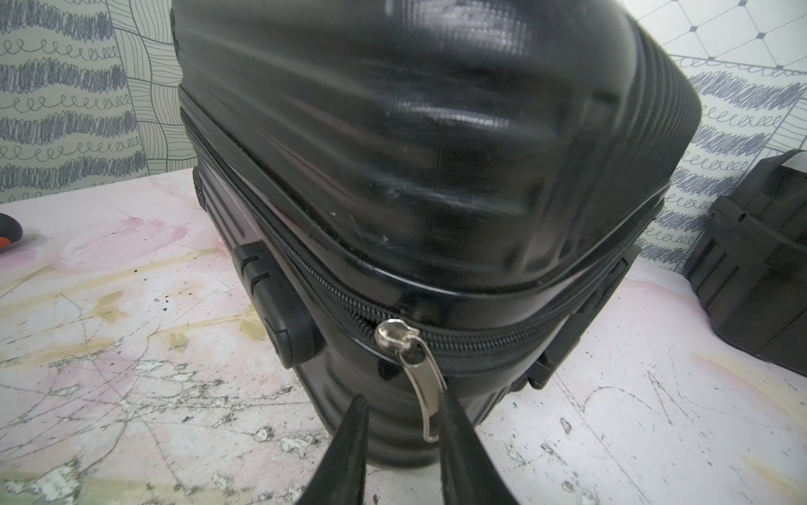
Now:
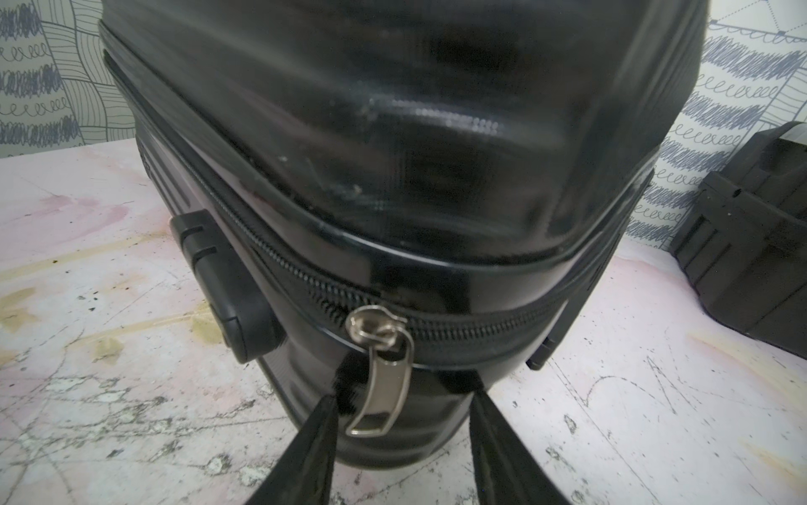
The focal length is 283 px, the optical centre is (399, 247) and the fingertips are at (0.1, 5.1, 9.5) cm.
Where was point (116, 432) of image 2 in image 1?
[187, 404]
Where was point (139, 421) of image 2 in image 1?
[204, 397]
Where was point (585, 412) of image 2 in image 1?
[581, 417]
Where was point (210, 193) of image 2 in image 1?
[272, 231]
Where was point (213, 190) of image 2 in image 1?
[275, 229]
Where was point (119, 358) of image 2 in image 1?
[187, 348]
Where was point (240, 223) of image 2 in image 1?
[296, 256]
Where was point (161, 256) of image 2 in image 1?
[215, 268]
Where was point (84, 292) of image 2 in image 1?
[158, 295]
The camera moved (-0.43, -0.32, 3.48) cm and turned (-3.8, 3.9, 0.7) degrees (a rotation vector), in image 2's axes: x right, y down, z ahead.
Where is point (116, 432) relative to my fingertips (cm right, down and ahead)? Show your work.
Match in image 1: (187, 404)
Lens distortion: small
With the camera's turn undone = (187, 404) rotated by (3.8, -3.9, -0.7) degrees = (165, 391)
Disparity in x = 165 − 116 = 49 px
Pixels from centre = 165 − 399 = -234 px
Depth = (focal length × move right − pixels from centre × move ahead) / disparity = (283 × (-0.43) − (-234) × 3.48) / 49 = (-121.69 − (-814.32)) / 49 = 692.63 / 49 = 14.1 cm
Right of the camera ≈ -14.1 cm
Down from the camera ≈ 8.6 cm
From the fingertips = (right, down, depth) − fingertips = (-14.1, 8.6, 14.1) − (0.1, 5.1, 9.5) = (-14.2, 3.5, 4.6) cm
If I closed now, would that point be between the fingertips? no
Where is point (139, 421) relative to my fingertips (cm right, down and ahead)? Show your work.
Match in image 1: (204, 397)
Lens distortion: small
With the camera's turn undone = (204, 397) rotated by (3.8, -3.9, -0.7) degrees = (183, 383)
Disparity in x = 183 − 139 = 44 px
Pixels from centre = 183 − 399 = -216 px
Depth = (focal length × move right − pixels from centre × move ahead) / disparity = (283 × (-0.43) − (-216) × 3.48) / 44 = (-121.69 − (-751.68)) / 44 = 629.99 / 44 = 14.3 cm
Right of the camera ≈ -13.2 cm
Down from the camera ≈ 8.2 cm
From the fingertips = (right, down, depth) − fingertips = (-13.2, 8.2, 14.3) − (0.1, 5.1, 9.5) = (-13.3, 3.1, 4.8) cm
If I closed now, would that point be between the fingertips? no
